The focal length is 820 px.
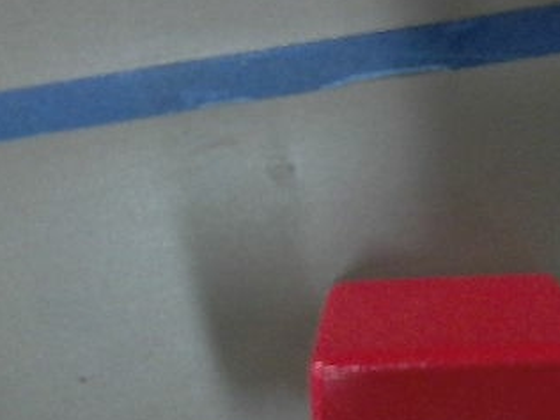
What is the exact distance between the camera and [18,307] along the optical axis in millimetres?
201

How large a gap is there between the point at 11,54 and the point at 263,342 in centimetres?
8.5

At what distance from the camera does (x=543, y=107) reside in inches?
6.83

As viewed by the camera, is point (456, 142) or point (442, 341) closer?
point (442, 341)

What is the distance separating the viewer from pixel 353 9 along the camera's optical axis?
0.581 feet

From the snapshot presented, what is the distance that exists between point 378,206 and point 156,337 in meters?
0.061

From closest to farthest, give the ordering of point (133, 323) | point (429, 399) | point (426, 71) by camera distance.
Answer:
point (429, 399) < point (426, 71) < point (133, 323)

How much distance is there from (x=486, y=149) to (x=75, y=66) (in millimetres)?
92

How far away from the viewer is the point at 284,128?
184 millimetres

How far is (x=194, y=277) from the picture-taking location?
194 millimetres

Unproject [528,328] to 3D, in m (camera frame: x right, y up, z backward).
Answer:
(0.045, -0.022, -0.144)

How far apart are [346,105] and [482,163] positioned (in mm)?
33

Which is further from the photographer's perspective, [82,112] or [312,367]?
[82,112]

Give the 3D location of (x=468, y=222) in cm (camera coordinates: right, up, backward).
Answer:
(4.2, -0.3, -18.1)

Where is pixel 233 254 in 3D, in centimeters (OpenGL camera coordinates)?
(-1.1, -1.0, -19.2)

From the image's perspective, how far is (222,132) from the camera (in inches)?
7.35

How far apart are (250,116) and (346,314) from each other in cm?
5.2

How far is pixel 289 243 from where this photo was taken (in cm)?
18.9

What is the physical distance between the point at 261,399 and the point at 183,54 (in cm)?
8.2

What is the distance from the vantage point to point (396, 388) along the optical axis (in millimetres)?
137

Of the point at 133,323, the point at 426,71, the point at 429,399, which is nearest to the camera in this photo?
the point at 429,399

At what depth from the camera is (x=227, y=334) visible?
0.196 metres

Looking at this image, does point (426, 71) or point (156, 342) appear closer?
point (426, 71)
